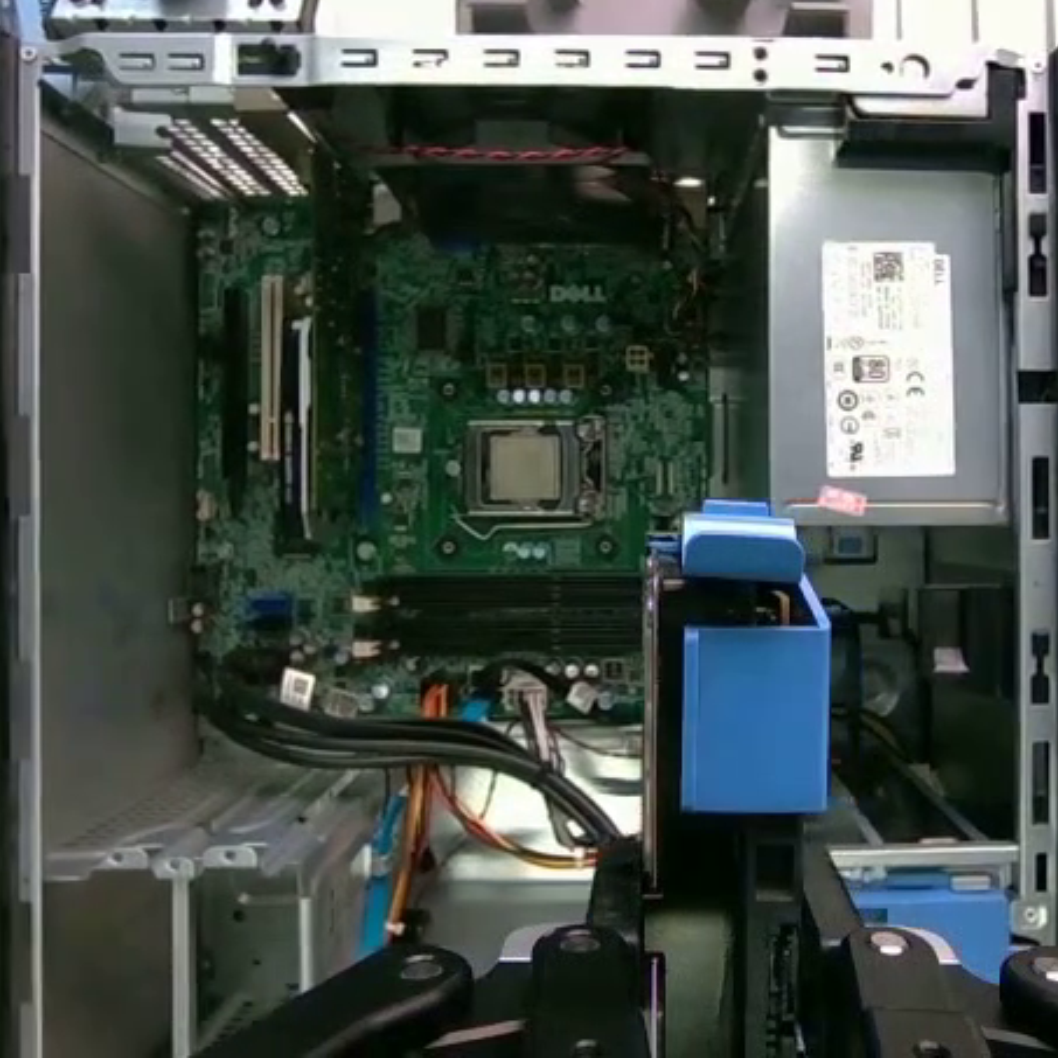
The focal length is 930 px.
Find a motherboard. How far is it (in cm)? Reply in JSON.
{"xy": [454, 433], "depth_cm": 43.8}
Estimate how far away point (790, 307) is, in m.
0.304
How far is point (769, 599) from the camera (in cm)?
13.5
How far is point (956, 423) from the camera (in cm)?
30.5
